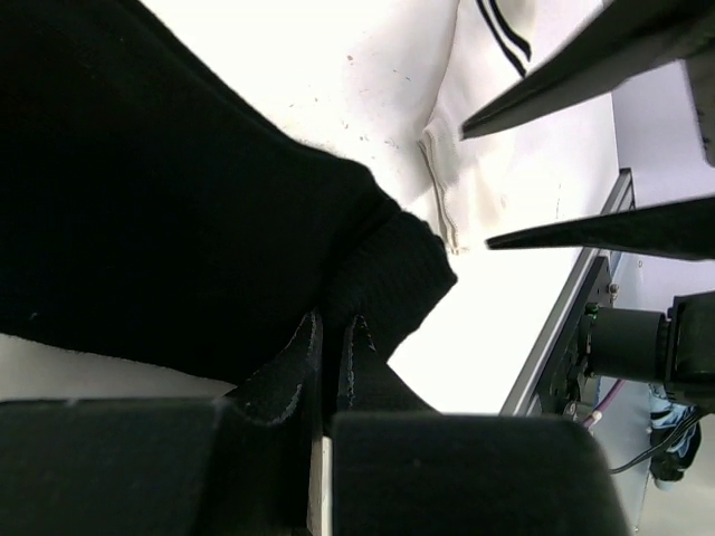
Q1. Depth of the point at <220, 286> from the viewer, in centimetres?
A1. 12.7 centimetres

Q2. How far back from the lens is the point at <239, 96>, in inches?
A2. 5.2 inches

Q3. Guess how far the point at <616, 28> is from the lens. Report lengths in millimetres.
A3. 116 millimetres

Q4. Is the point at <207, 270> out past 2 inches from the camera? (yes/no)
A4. Yes

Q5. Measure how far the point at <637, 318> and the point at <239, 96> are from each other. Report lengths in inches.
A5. 14.7 inches

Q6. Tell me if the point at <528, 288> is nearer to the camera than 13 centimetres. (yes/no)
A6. No

